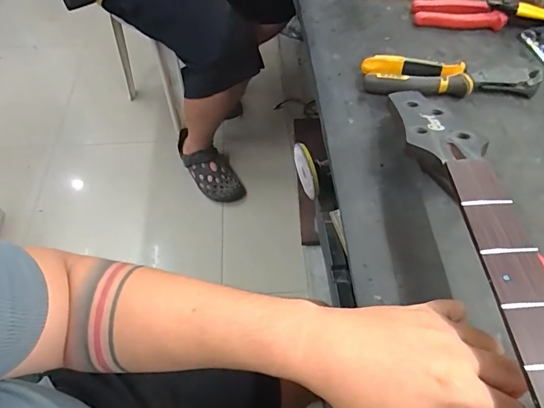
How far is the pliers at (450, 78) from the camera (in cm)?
51.2
